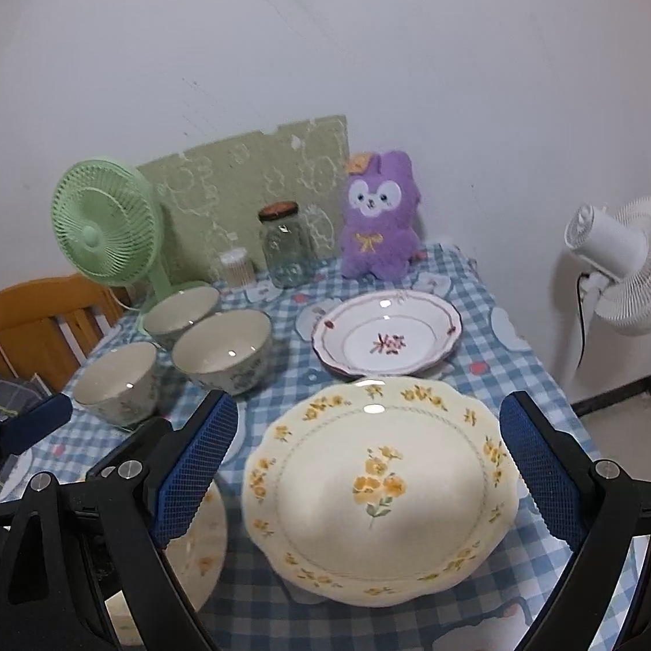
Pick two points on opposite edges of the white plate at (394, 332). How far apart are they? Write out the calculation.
Actual size: about 17.6 cm
Edges: (312, 335), (461, 330)
Size in the image = sqrt((461 - 312)^2 + (335 - 330)^2) = 149 px
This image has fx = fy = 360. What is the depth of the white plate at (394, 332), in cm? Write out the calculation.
Depth = focal length * actual size / size in the image = 360 * 17.6 / 149 = 42.5 cm
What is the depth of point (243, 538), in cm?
22.9
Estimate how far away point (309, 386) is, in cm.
39.3
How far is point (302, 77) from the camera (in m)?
0.538
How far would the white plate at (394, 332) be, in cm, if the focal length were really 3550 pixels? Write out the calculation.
Depth = focal length * actual size / size in the image = 3550 * 17.6 / 149 = 419.3 cm
